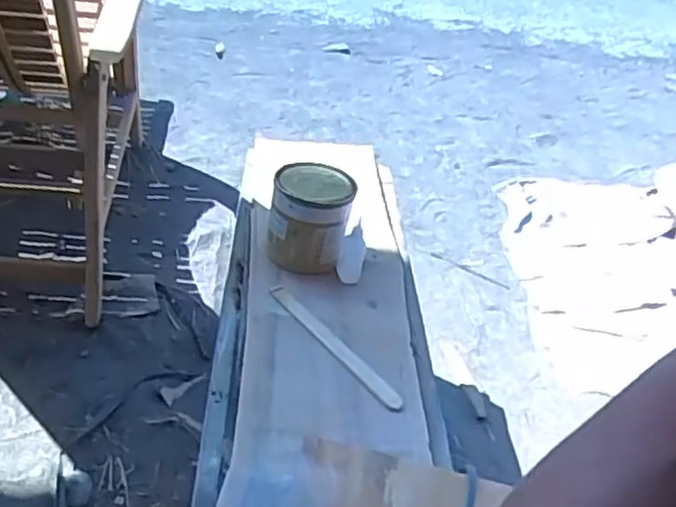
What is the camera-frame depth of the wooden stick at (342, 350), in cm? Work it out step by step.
Edge pixels: (274, 285), (401, 410)
Real size across the view ~ 20.4 cm
Apparent size = sqrt((401 - 274)**2 + (410 - 285)**2) = 178 px
Focal length ~ 700 px
Distance from the camera = focal length * real size / apparent size = 700 * 20.4 / 178 = 80.2 cm
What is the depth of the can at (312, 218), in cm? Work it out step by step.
Edge pixels: (312, 162), (312, 274)
Real size across the view ~ 14.1 cm
Apparent size = 274 - 162 = 112 px
Distance from the camera = focal length * real size / apparent size = 700 * 14.1 / 112 = 88.1 cm
